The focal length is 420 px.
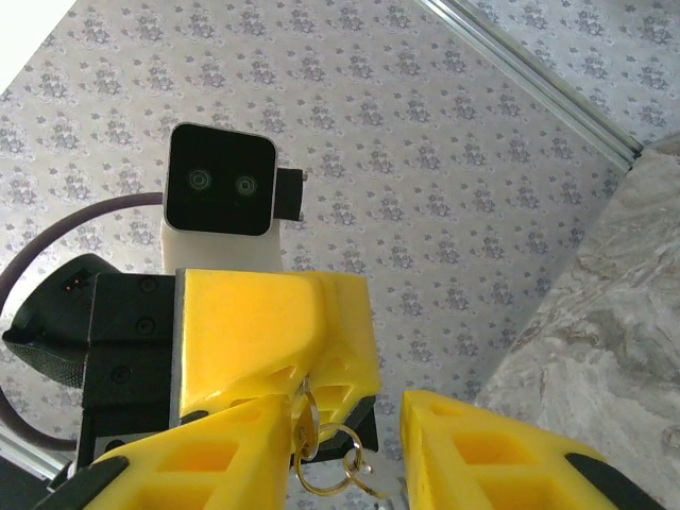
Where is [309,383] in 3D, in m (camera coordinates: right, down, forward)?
(-0.007, 0.029, 0.096)

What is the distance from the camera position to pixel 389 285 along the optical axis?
745 millimetres

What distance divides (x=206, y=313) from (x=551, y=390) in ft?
1.877

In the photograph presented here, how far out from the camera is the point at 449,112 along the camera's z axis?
0.755 meters

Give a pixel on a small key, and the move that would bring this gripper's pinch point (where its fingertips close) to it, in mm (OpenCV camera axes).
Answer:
[308, 420], offset (-9, 7, 12)

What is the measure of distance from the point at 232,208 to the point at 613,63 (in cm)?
73.0

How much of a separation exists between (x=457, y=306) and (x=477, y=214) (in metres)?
0.174

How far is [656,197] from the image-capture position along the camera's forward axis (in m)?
0.608

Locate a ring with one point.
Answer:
(332, 476)

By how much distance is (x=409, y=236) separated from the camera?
748mm

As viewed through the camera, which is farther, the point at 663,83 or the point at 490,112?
the point at 490,112

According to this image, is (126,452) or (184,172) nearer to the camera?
(126,452)

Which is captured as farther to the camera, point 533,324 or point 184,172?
point 533,324

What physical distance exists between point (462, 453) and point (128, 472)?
0.054 m

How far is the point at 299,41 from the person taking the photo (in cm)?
72.6

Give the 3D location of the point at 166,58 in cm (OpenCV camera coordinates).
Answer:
(-29.9, -33.6, 70.2)

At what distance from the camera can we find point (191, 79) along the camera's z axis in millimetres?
707

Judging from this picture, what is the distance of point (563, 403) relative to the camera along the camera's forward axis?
514mm

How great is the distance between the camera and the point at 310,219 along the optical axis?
2.396 feet
